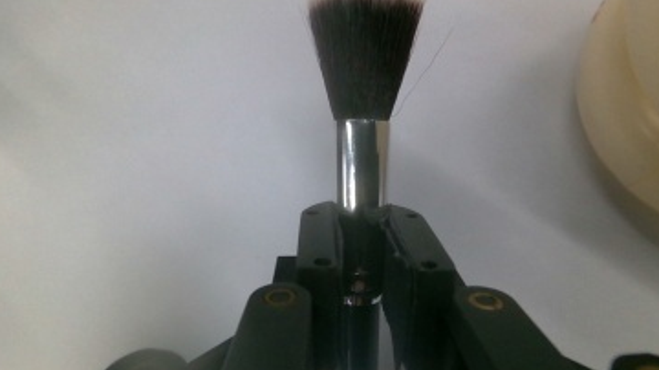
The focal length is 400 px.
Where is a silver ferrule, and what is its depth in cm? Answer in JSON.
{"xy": [363, 134], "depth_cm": 7.9}
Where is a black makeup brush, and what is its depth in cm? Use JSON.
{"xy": [363, 24], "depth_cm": 7.2}
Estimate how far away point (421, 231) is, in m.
0.08
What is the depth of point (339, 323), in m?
0.07
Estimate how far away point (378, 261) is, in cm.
8.7
